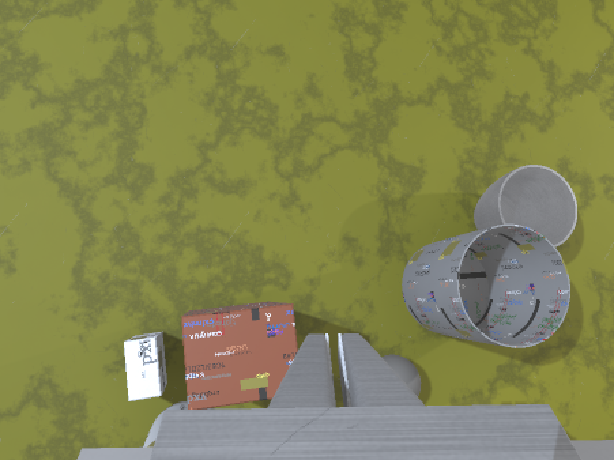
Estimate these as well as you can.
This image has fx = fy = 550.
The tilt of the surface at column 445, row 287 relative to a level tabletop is 90°.
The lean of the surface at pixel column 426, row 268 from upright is 1°.
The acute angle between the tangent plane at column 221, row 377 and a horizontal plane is 0°.
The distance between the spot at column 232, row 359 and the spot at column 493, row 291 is 24.8 cm.
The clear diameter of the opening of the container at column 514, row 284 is 7.6 cm.
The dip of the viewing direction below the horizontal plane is 78°.
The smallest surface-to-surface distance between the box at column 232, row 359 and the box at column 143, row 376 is 1.9 cm.
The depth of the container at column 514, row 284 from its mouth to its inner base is 10.2 cm.
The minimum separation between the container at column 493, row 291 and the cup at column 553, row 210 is 0.5 cm.
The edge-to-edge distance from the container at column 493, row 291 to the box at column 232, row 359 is 10.7 cm.
